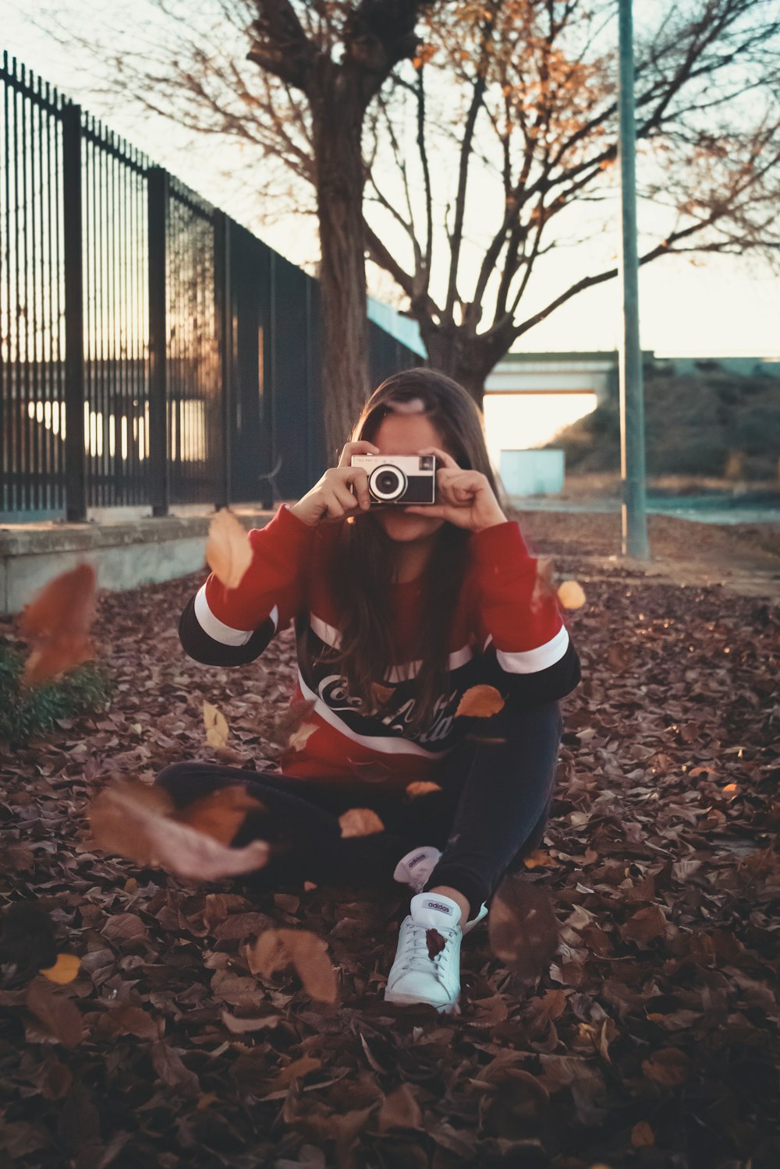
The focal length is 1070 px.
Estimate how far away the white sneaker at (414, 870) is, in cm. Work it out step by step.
Opposite edges: (432, 846), (409, 888)
Actual size across the line of sight ≈ 10.6 cm
Size in pixels = √((432 − 409)² + (888 − 846)²) = 48 px
Distance from the camera = focal length × actual size ÷ size in pixels = 1070 × 10.6 ÷ 48 = 236.3 cm
